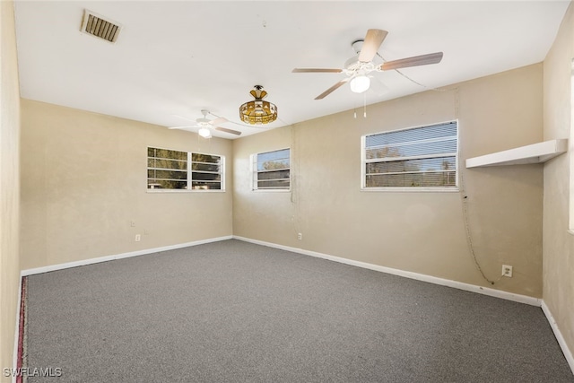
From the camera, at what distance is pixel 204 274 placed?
373cm

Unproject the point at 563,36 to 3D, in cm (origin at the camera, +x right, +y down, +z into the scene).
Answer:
(230, -129, 207)

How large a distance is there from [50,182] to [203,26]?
3738 mm

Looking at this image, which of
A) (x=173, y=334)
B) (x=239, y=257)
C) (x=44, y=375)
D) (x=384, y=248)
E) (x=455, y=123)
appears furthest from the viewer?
(x=239, y=257)

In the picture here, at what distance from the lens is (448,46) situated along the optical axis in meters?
2.41

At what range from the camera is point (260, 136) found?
19.2 feet

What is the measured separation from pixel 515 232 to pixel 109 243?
239 inches

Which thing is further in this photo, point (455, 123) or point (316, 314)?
point (455, 123)

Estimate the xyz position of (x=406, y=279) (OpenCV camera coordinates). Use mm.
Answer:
(1704, 1251, 3541)

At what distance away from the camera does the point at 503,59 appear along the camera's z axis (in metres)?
2.64

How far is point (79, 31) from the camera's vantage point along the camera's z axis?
7.09 feet

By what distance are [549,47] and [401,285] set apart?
2982 millimetres

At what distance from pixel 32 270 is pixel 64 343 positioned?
260 cm

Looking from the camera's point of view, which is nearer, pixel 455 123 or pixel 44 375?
pixel 44 375

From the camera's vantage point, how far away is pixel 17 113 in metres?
2.51

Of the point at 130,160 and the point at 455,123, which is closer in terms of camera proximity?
the point at 455,123

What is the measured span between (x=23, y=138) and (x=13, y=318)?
3.11 m

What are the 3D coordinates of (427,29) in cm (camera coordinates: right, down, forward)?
(122, -141, 216)

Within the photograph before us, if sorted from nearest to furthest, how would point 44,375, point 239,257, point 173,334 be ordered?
point 44,375, point 173,334, point 239,257

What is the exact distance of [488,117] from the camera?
2.99 m

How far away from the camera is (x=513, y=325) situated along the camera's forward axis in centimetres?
232

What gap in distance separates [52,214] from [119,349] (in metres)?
3.20

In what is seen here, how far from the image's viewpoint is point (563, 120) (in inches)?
82.0
